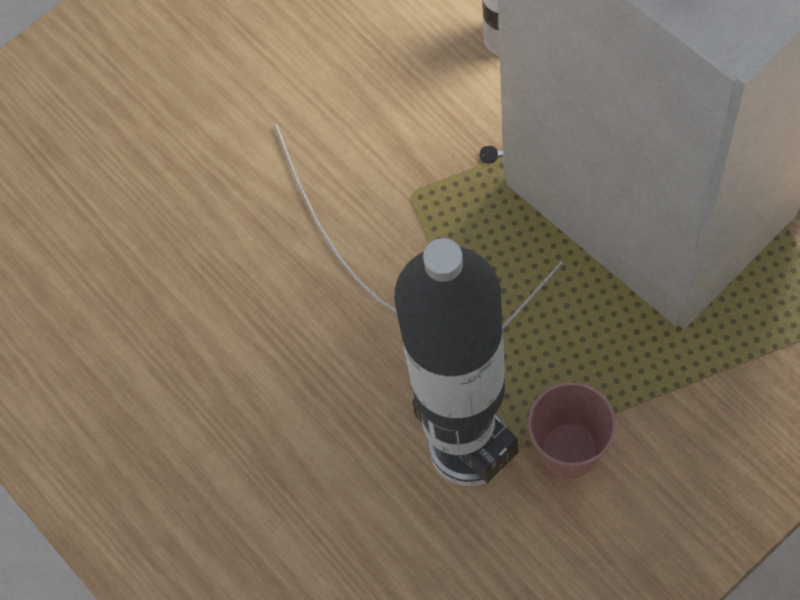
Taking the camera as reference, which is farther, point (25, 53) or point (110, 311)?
point (25, 53)

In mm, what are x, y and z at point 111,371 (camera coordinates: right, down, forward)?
(-321, 79, 1766)

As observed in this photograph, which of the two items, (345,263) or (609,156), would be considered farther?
(345,263)

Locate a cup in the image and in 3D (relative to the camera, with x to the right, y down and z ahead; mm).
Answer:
(571,428), at (183, 137, 1694)

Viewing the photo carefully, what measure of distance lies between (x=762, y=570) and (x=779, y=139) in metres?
1.140

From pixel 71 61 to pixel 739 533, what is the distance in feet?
3.145

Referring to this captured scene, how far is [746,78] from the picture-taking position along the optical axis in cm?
124.3

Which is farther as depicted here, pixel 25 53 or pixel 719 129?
pixel 25 53

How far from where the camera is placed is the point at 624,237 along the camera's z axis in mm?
1657

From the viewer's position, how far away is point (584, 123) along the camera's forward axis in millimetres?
1522

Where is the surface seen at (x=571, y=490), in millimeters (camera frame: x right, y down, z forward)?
(181, 201, 1675)

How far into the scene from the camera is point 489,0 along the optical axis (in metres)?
1.782

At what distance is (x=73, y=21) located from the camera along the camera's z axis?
1944 millimetres

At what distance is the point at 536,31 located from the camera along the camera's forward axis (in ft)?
4.767

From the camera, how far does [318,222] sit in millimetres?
1810

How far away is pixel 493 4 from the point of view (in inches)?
70.18

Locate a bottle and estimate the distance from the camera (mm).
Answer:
(452,335), 1283 mm

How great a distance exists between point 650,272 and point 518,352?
171 mm

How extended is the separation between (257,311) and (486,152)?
32.0 centimetres
